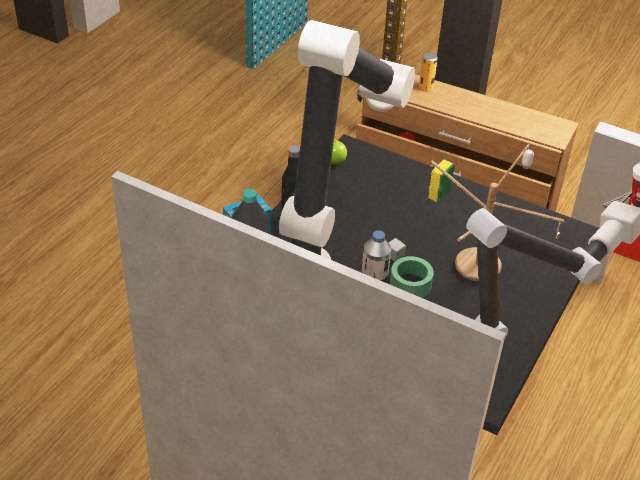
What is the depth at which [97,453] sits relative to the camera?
311.2cm

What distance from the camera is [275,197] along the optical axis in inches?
159.44

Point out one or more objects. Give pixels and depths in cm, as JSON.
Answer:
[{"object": "block", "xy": [397, 249], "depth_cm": 251.9}, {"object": "sponge", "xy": [441, 182], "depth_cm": 245.5}]

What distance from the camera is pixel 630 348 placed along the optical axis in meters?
3.521

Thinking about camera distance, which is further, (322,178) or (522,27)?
(522,27)

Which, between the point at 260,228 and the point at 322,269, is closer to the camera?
the point at 322,269

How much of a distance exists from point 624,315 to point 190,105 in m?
2.085

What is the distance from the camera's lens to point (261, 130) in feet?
14.368

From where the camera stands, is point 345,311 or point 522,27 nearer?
point 345,311

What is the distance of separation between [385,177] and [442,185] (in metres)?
0.346

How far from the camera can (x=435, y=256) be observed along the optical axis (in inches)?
100.76

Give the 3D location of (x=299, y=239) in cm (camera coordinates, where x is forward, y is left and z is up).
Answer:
(238.2, 4.9, 0.1)

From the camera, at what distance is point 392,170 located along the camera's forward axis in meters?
2.812

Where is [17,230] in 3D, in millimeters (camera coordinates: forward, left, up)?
(3846, 1160, 36)

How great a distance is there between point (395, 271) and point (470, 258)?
220 mm

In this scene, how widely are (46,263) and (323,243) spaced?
168.0 centimetres

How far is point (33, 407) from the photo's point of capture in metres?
3.232

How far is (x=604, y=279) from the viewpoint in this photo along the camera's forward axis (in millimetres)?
3773
